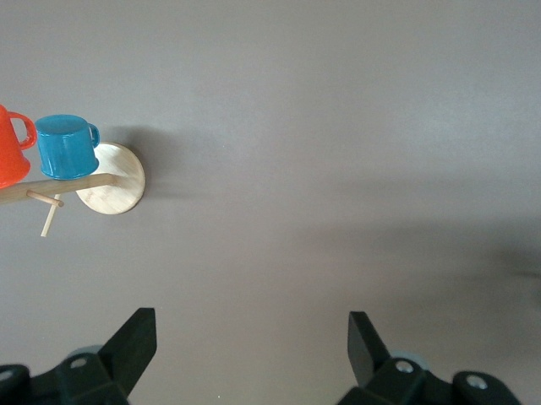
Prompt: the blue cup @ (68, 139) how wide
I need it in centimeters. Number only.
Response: 8.0

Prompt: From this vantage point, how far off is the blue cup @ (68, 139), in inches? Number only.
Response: 17.1

